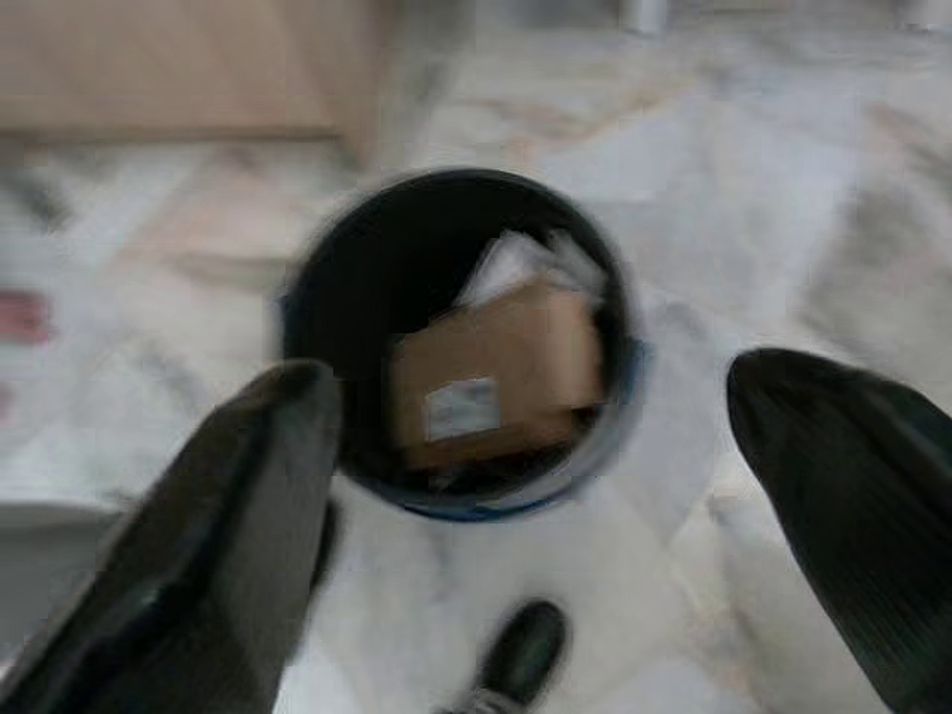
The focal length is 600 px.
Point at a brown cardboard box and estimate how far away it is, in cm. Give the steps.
Pixel: (491, 383)
Endpoints: (477, 308), (513, 452)
Apparent span = √((513 - 477)² + (452 - 308)²) = 148 px
Physical span ≈ 15.4 cm
Distance = focal length · physical span / apparent span = 600 · 15.4 / 148 = 62.4 cm
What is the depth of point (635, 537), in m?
0.69
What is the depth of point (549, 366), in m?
0.53
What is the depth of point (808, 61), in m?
0.87
